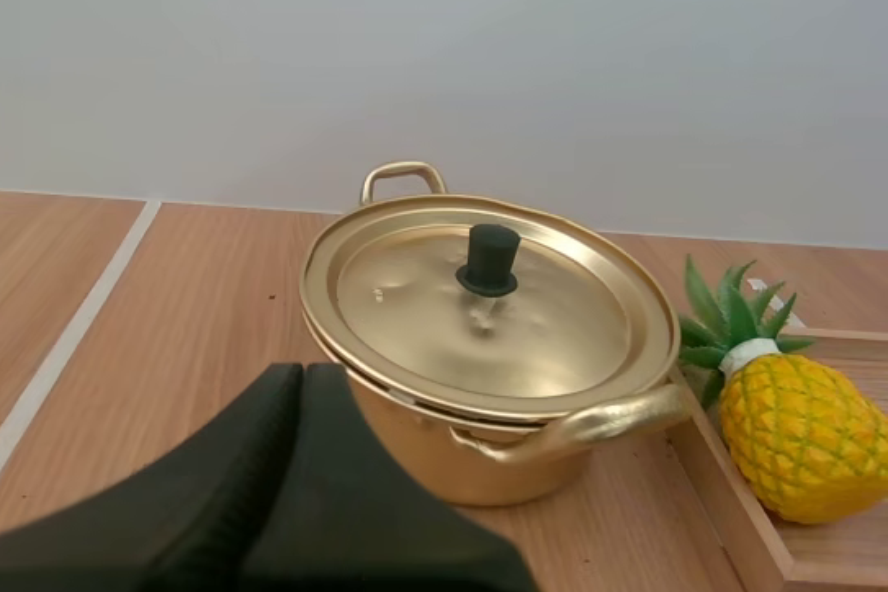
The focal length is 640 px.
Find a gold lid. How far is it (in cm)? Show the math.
Pixel: (584, 334)
Opposite edges: (315, 242), (661, 378)
Span in pixels = sqrt((661 - 315)^2 + (378 - 242)^2) = 372 px
True span ≈ 16.5 cm
Depth = focal length * true span / span in pixels = 640 * 16.5 / 372 = 28.4 cm
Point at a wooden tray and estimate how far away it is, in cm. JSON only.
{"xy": [810, 574], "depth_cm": 23.1}
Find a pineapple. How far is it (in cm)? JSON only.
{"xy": [807, 437], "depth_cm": 24.4}
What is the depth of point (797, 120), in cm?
46.4
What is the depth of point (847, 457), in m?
0.24
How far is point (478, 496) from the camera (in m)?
0.26
